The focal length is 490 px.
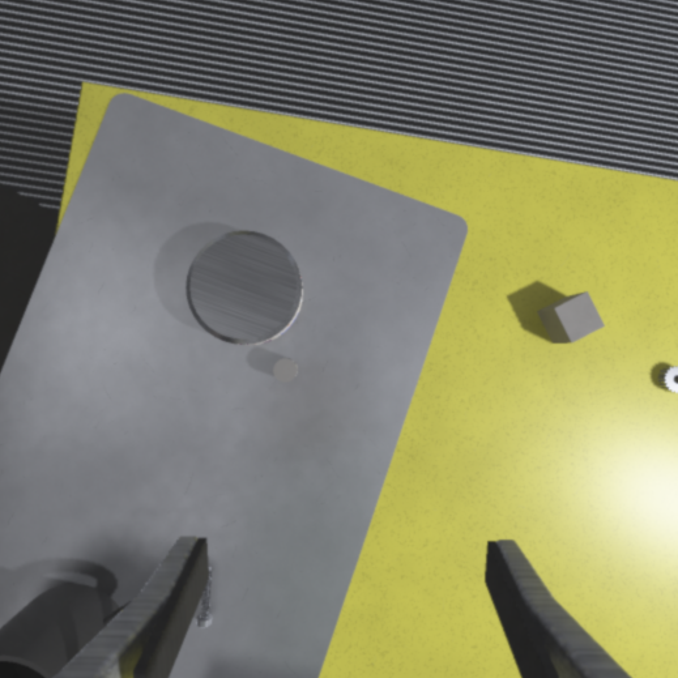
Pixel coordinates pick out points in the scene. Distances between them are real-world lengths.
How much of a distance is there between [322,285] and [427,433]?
0.484 feet

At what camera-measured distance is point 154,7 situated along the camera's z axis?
111.9cm

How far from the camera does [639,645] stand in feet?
1.31

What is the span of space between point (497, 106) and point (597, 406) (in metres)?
0.99

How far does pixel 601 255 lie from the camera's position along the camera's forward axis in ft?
1.34

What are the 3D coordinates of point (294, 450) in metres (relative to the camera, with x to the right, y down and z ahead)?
(-0.035, 0.088, 0.389)

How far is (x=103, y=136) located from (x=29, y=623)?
1.157 ft

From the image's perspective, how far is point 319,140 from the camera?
0.40 m

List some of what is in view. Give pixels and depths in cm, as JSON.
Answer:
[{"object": "bolt", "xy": [205, 615], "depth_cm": 37.3}, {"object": "mug", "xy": [45, 638], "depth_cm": 31.1}, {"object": "block", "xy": [571, 318], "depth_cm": 37.4}, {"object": "gear", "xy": [677, 382], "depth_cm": 40.3}, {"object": "can", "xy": [244, 288], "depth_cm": 35.6}]

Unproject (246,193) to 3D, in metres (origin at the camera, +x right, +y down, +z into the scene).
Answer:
(-0.075, -0.118, 0.393)

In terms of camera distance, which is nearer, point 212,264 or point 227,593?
point 212,264

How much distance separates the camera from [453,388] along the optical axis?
1.306 feet

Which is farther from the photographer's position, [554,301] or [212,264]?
[554,301]

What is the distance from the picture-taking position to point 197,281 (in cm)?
35.4

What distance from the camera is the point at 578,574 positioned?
0.40m

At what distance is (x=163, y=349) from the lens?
0.39 metres

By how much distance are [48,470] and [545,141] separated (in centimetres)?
121.1

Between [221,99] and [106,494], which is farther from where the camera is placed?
[221,99]
